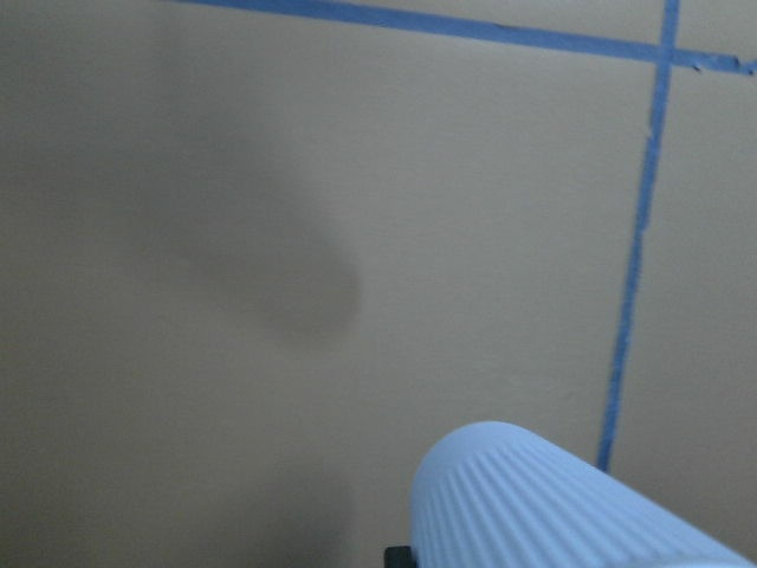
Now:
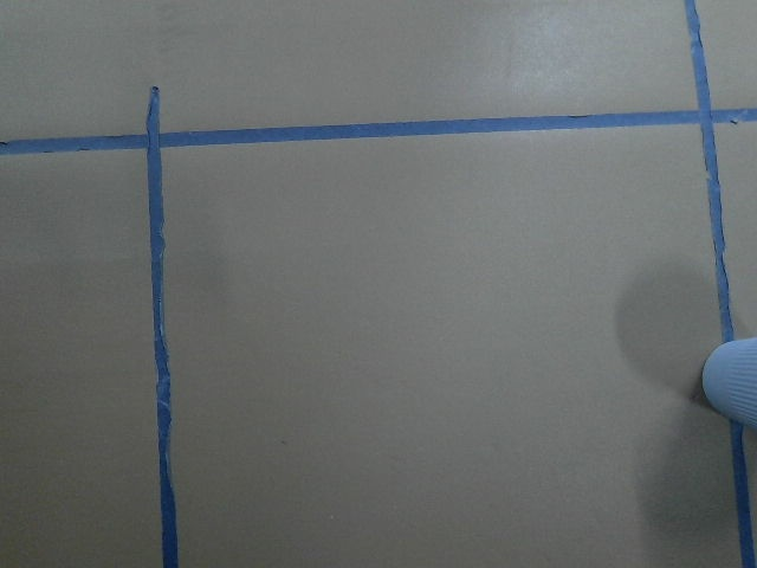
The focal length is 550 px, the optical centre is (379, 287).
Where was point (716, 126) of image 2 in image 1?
[674, 69]
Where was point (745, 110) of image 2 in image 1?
[715, 56]
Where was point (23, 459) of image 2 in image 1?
out of view
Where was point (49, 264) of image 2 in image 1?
out of view
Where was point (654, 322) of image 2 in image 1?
[545, 303]
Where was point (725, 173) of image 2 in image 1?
[670, 133]
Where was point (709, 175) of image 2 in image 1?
[650, 133]
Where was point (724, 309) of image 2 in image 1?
[629, 298]
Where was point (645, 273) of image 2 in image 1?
[546, 244]
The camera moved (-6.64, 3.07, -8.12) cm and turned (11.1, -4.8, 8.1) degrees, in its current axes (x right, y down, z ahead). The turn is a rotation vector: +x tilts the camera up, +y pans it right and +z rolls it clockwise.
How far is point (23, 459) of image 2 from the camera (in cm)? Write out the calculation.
In image 1: out of view, so can't triangulate
Depth ~ 36.4 cm
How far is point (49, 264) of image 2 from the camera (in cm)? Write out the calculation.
In image 1: out of view, so can't triangulate
Depth ~ 37.4 cm
